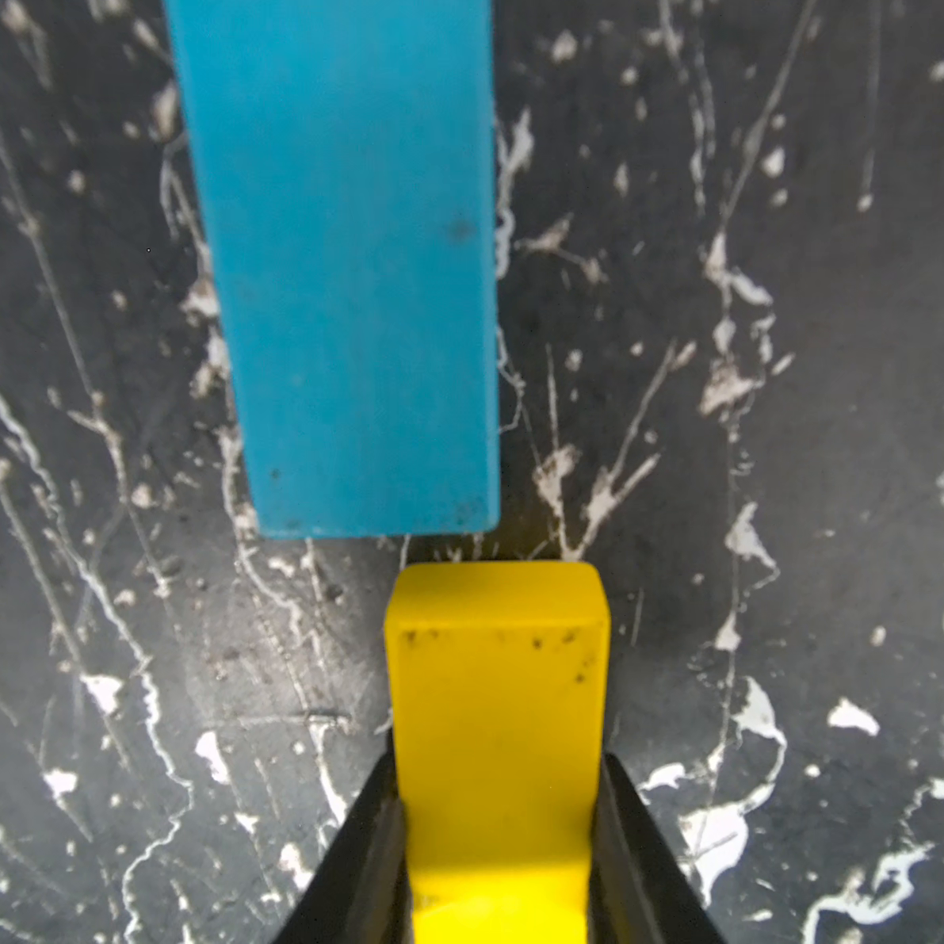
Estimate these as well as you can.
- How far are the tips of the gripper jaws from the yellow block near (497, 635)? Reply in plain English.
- Straight-line range from the fingertips to the yellow block near (497, 635): 4.5 centimeters.
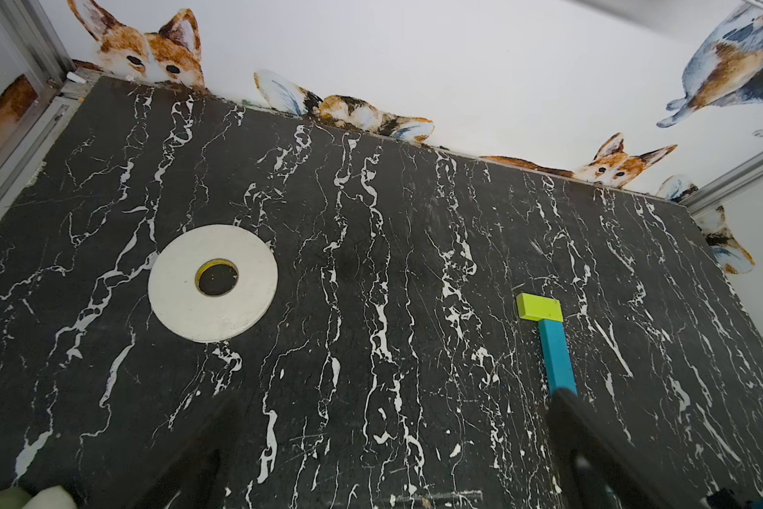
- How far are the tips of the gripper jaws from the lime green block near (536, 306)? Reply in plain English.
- Straight-line range from the fingertips to the lime green block near (536, 306): 38.8 centimeters.
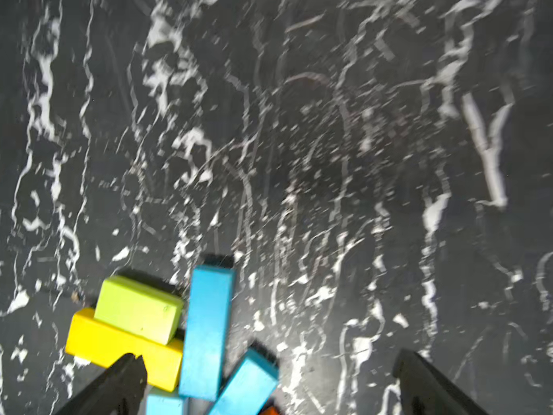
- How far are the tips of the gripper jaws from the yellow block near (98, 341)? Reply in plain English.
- Straight-line range from the fingertips to the yellow block near (98, 341): 17.3 centimeters.
